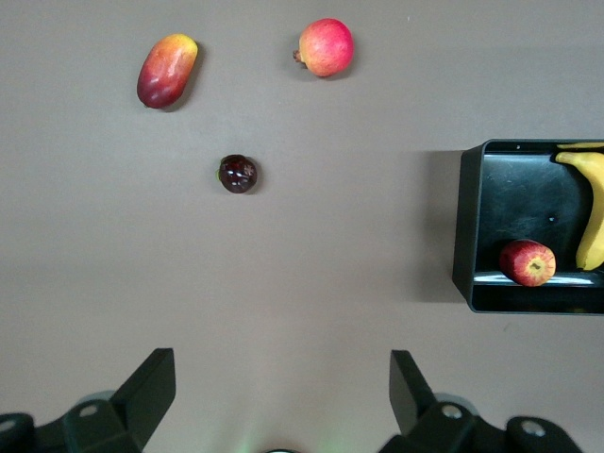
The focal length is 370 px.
Operator: How much distance separates the camera from the spot at pixel 212,172?
Options: 61.0 centimeters | 297.4 centimeters | 175.4 centimeters | 103.5 centimeters
Robot: 61.0 centimeters
Operator: I want to know how far the spot at pixel 41,55 is from the camera.
Options: 59.5 centimeters | 15.9 centimeters | 30.8 centimeters | 8.2 centimeters
Robot: 59.5 centimeters
Operator: Who is nearer to the camera, the spot at pixel 164,421 or the spot at pixel 444,25?
Options: the spot at pixel 164,421 | the spot at pixel 444,25
Robot: the spot at pixel 444,25
Operator: Looking at this photo, what's the depth of the spot at pixel 137,114?
Options: 28.9 centimeters | 125.4 centimeters | 60.2 centimeters
Robot: 60.2 centimeters
Operator: How far away does the spot at pixel 275,262 sit from the point where this was shot?
Options: 62.9 centimeters | 36.0 centimeters
Robot: 62.9 centimeters
Operator: Can you tell how far the spot at pixel 283,179 is from the camera?
Options: 33.7 centimeters | 60.4 centimeters
Robot: 60.4 centimeters
Operator: How far is it from the spot at pixel 137,114 over to the spot at pixel 41,55?
Options: 18.2 centimeters | 26.6 centimeters | 12.5 centimeters
Robot: 18.2 centimeters
